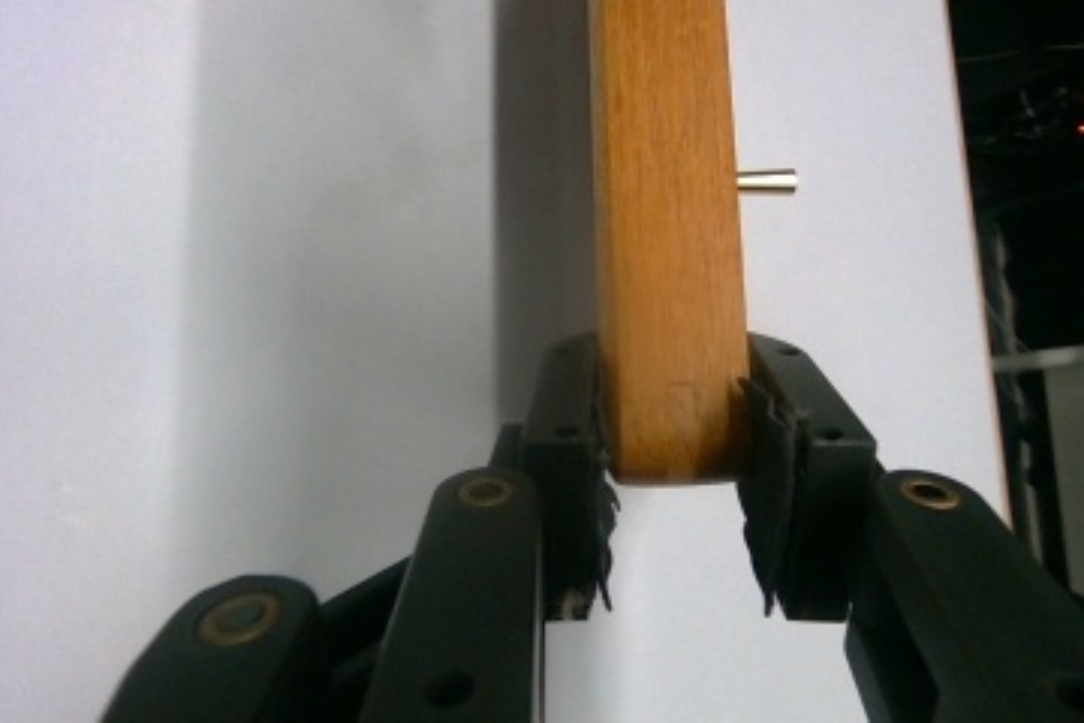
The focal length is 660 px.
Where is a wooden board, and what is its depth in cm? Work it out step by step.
Position in the image: (669, 251)
Endpoints: (596, 243), (737, 237)
Apparent size = sqrt((737 - 596)^2 + (243 - 237)^2) = 141 px
Actual size: about 2.2 cm
Distance from the camera = focal length * actual size / apparent size = 660 * 2.2 / 141 = 10.3 cm
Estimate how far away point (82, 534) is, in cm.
12.7
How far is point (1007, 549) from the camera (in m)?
0.06
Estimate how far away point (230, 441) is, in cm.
14.5
